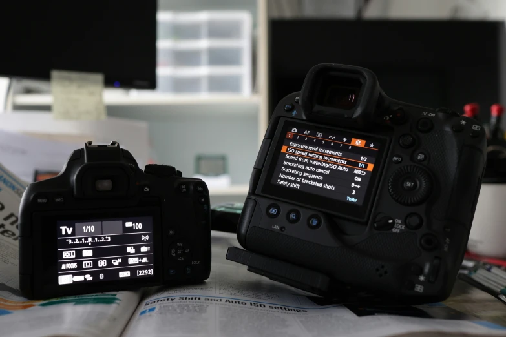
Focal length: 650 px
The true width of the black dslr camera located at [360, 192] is seventeen centimetres.
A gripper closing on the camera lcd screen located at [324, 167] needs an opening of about eight centimetres.
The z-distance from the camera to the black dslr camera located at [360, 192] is forty-nine centimetres.
